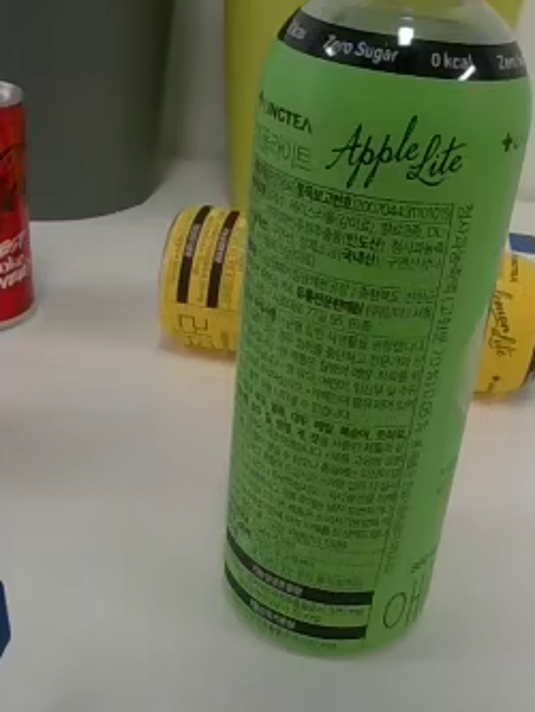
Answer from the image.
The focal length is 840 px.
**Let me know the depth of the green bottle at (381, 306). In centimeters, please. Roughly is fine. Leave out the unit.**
18

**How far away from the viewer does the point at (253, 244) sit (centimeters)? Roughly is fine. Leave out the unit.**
20

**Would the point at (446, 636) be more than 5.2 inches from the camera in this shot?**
yes

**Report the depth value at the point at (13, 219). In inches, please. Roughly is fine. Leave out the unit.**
15

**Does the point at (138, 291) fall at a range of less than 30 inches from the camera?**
yes

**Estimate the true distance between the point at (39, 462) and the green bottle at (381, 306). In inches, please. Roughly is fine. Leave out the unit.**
7

